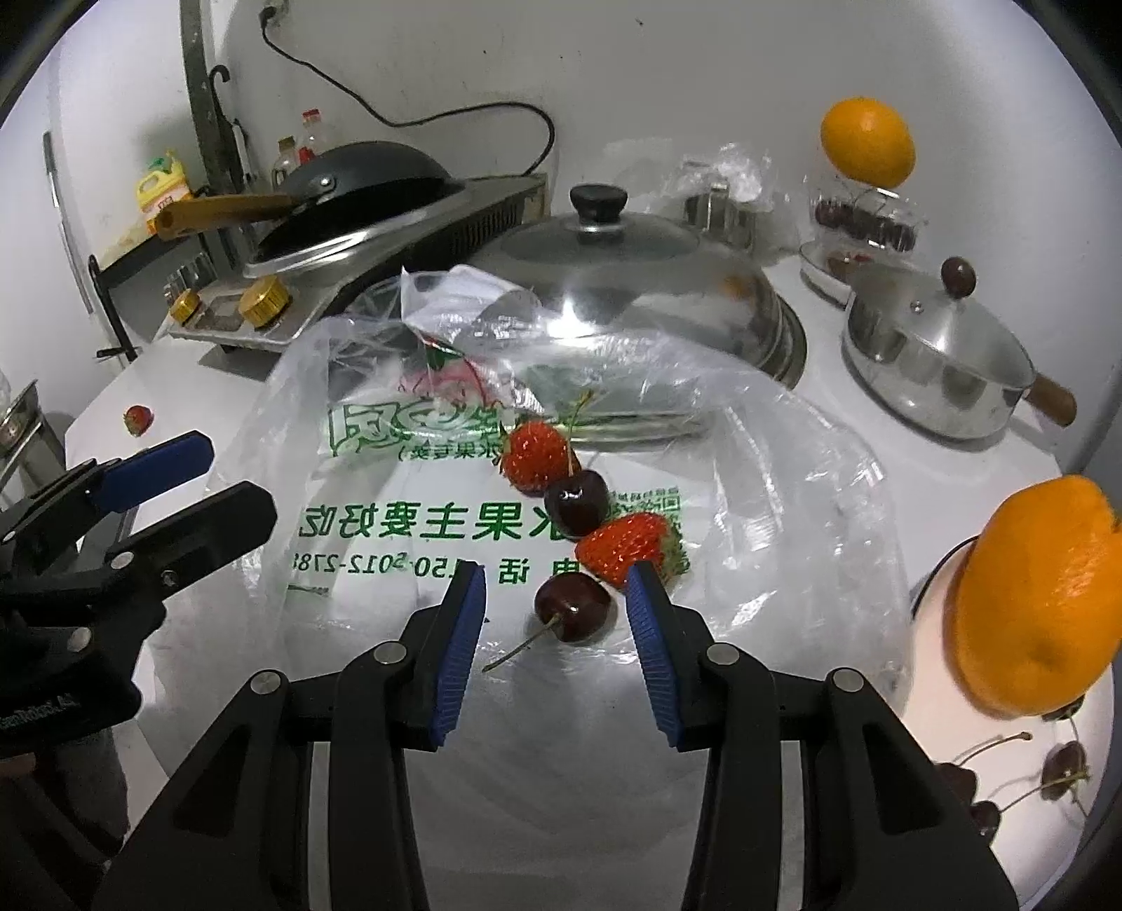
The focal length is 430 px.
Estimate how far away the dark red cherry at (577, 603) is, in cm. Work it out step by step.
Physical size ≈ 2.3 cm
Edges: (553, 629), (597, 583)
Size in pixels = √((597 − 553)² + (629 − 583)²) = 64 px
Depth = focal length × physical size / size in pixels = 430 × 2.3 / 64 = 15.5 cm
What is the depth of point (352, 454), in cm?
22.7
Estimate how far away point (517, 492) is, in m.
0.211
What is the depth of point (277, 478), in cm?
16.5
